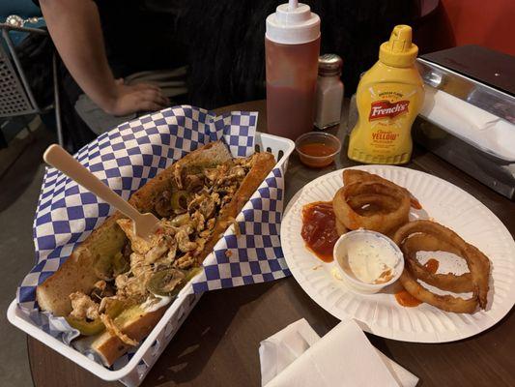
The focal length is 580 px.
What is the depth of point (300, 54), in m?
0.628
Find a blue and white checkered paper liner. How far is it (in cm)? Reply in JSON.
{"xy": [128, 175], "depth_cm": 57.8}
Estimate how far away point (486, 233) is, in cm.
56.7
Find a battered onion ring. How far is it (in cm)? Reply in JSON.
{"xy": [465, 253], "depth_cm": 53.3}
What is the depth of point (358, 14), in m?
0.861
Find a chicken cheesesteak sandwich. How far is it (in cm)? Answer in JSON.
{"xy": [157, 261], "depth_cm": 52.9}
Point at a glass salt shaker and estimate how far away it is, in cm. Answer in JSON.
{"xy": [329, 91], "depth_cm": 69.7}
